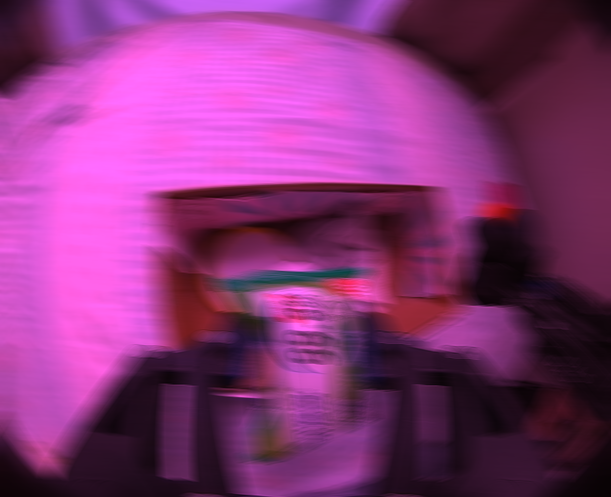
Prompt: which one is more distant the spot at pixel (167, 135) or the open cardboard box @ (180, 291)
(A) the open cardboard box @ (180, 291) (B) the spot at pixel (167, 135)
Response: (B)

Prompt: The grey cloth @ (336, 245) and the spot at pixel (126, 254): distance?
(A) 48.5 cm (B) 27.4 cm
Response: (B)

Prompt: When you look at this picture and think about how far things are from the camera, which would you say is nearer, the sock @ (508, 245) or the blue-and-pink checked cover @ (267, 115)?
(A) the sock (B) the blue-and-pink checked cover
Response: (A)

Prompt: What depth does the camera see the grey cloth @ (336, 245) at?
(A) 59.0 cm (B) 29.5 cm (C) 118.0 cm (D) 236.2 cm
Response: (B)

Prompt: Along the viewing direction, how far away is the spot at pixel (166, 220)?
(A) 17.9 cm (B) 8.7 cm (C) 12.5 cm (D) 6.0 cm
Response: (A)

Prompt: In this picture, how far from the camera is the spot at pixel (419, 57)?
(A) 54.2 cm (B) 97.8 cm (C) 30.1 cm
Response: (A)

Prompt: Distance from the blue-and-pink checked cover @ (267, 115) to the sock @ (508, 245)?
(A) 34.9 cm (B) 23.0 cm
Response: (A)

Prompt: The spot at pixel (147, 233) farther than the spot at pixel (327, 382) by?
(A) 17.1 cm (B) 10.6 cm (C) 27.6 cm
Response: (A)

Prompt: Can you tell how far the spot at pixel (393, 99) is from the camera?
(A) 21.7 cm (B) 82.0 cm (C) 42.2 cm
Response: (C)

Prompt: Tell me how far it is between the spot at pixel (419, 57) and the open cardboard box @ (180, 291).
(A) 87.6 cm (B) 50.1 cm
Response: (A)

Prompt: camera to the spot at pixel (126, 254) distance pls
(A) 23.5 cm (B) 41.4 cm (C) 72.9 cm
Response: (A)

